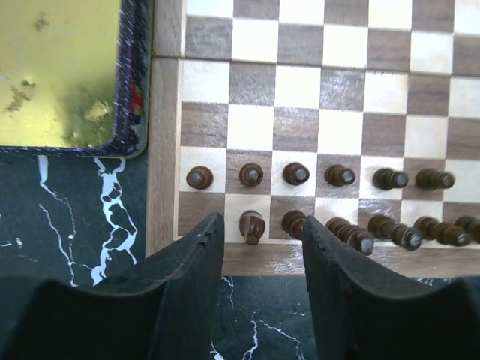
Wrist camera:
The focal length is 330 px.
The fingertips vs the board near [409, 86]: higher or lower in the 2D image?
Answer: Lower.
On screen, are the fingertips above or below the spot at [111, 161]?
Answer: Below.
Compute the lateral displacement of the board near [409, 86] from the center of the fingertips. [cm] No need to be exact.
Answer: Right 10 cm.
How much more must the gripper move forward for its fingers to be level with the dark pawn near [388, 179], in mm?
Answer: 52 mm.
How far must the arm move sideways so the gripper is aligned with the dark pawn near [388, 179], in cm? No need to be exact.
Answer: Right 8 cm.
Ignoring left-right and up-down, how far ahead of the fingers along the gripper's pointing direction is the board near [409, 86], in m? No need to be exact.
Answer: 0.11 m.
